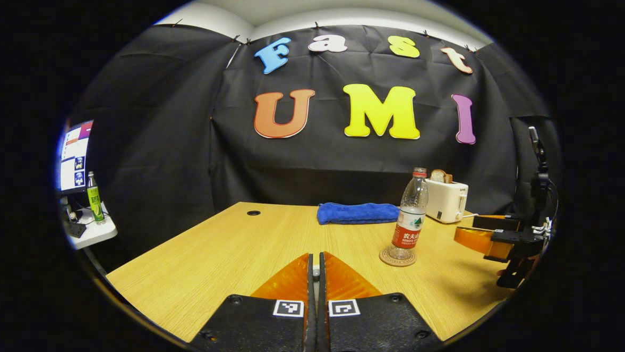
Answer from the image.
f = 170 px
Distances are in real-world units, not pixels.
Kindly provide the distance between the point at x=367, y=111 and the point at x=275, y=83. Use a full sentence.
The point at x=367, y=111 and the point at x=275, y=83 are 20.3 inches apart.
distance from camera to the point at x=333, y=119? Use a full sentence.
Seen from the camera, the point at x=333, y=119 lies at a depth of 27.4 inches.
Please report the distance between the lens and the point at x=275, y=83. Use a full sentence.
The estimated depth of the point at x=275, y=83 from the camera is 30.5 inches.
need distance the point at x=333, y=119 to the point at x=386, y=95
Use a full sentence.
distance from the point at x=333, y=119 to the point at x=386, y=95 is roughly 11.1 inches
